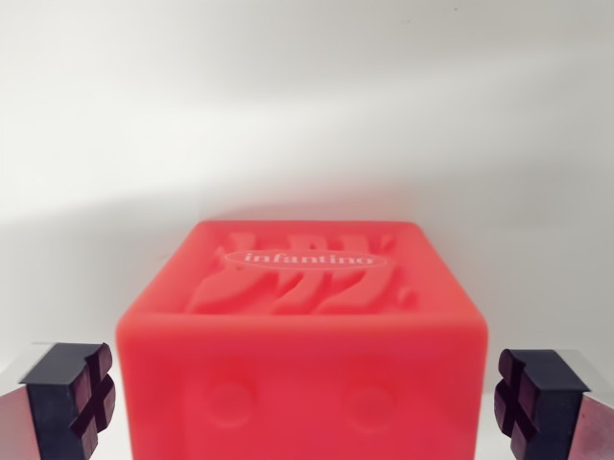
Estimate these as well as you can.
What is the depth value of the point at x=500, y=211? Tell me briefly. Roughly 117 millimetres from the viewpoint.
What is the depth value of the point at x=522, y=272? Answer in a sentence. The point at x=522, y=272 sits about 121 millimetres away.
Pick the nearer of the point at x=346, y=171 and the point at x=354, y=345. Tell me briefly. The point at x=354, y=345.
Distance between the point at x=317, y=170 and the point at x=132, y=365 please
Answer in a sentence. I get 61 millimetres.
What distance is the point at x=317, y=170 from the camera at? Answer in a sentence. It's roughly 114 millimetres from the lens.
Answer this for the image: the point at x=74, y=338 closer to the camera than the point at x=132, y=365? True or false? False
